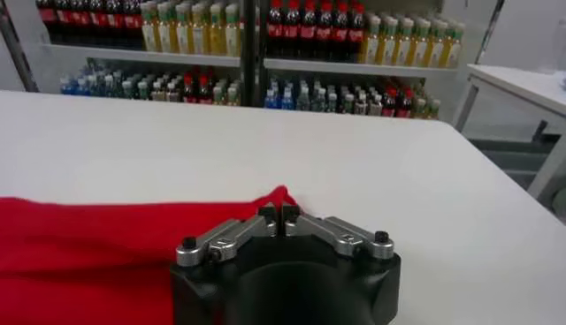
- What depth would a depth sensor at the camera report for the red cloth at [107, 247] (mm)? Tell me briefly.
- Approximately 283 mm.
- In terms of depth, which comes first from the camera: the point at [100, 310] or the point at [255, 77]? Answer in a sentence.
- The closer one is the point at [100, 310].
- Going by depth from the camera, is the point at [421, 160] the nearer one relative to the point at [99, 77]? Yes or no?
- Yes.
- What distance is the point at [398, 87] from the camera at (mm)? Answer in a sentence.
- I'd say 1463 mm.
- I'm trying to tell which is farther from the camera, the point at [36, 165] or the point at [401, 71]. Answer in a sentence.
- The point at [401, 71] is further.
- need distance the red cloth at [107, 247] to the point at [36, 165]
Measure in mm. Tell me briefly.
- 221 mm
